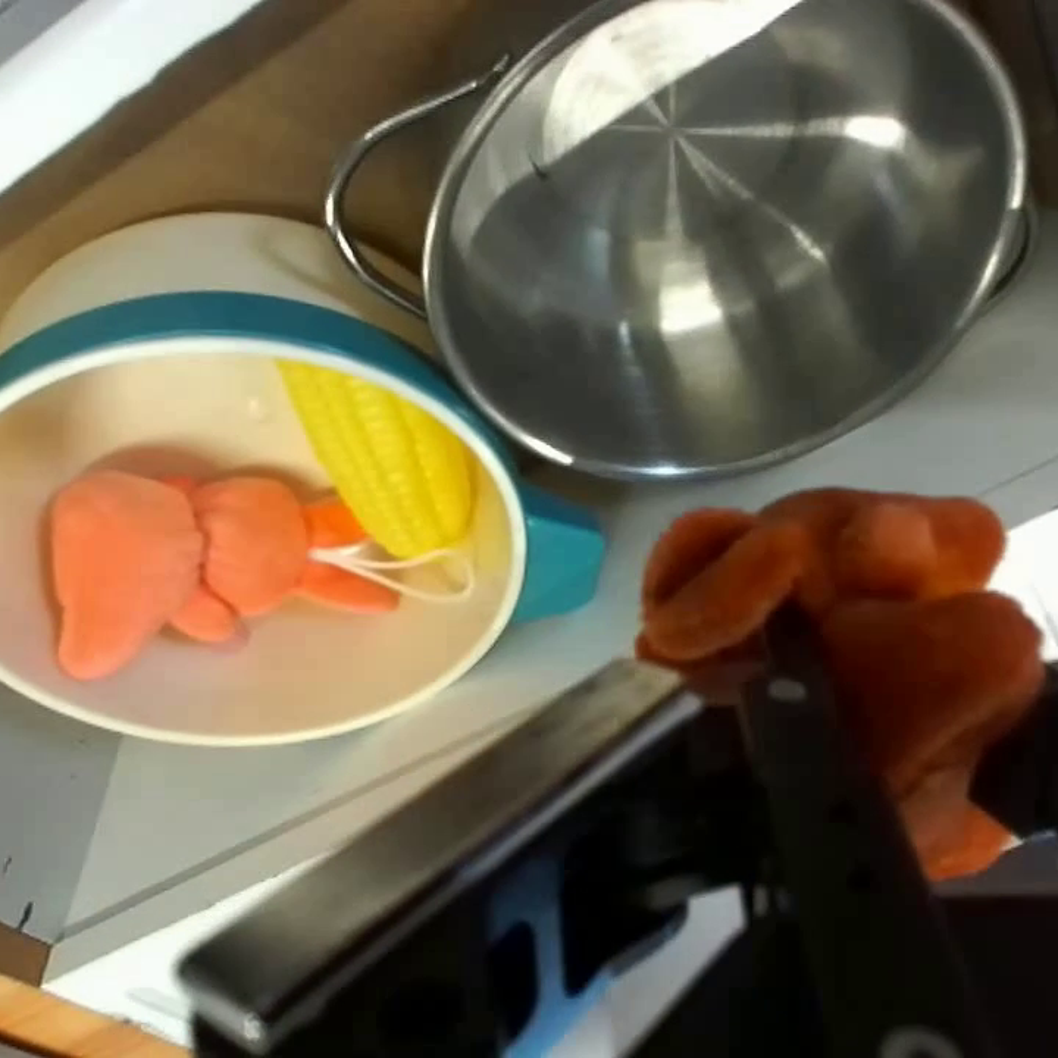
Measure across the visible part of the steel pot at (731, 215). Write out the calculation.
True size: about 11.7 cm
Edge pixels: (451, 369), (995, 58)
Size in the image = sqrt((995 - 451)^2 + (369 - 58)^2) = 627 px
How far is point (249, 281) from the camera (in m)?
0.215
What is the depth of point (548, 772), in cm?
10.7
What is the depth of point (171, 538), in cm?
26.2
